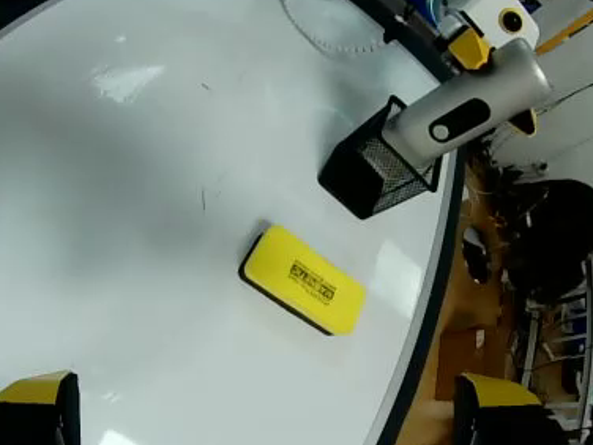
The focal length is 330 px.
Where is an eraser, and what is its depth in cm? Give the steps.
Location: (302, 280)
Opposite edges: (288, 310), (323, 257)
Size in the image = √((323 − 288)² + (310 − 257)²) = 64 px
Actual size ≈ 5.5 cm
Depth = focal length × actual size ÷ size in the image = 330 × 5.5 ÷ 64 = 28.4 cm
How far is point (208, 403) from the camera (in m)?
0.23
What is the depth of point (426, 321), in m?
0.35
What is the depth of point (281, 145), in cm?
33.2
